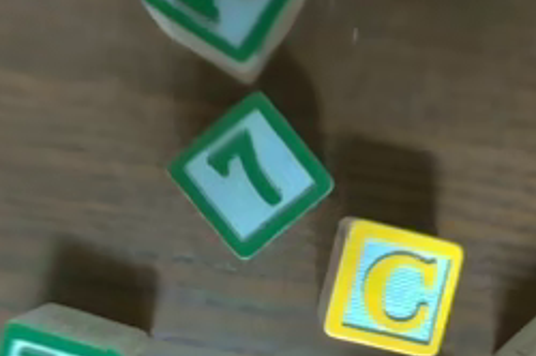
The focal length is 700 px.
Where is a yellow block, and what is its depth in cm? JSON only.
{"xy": [397, 269], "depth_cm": 17.2}
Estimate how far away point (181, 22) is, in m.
0.162
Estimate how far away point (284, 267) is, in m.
0.200
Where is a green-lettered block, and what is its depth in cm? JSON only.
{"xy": [69, 352], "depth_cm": 16.6}
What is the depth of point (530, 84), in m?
0.202
